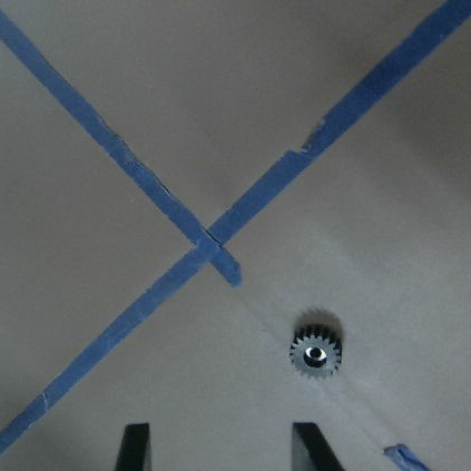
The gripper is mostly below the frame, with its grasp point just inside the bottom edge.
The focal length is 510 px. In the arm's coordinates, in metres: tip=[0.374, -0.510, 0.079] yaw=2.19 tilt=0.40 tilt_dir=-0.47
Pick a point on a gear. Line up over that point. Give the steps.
Gear: at (316, 350)
Going straight down, the gripper lands at: (273, 346)
Gap right in the image ≈ 0.019 m
Gap up in the image ≈ 0.001 m
Image right, in the arm's axes = (cos(yaw), sin(yaw)) = (cos(2.19), sin(2.19)) = (-0.580, 0.814)
Image up, in the arm's axes = (-sin(yaw), cos(yaw)) = (-0.814, -0.580)
Move = gap right · image right + gap up · image up = 0.019 · (-0.580, 0.814) + 0.001 · (-0.814, -0.580) = (-0.012, 0.015) m
Target = tip + move = (0.374, -0.510) + (-0.012, 0.015) = (0.362, -0.495) m
Distance to move = √((-0.012)² + 0.015²) = 0.019 m
Already lined up (within 0.02 m)? 0.019 < 0.02, so yes
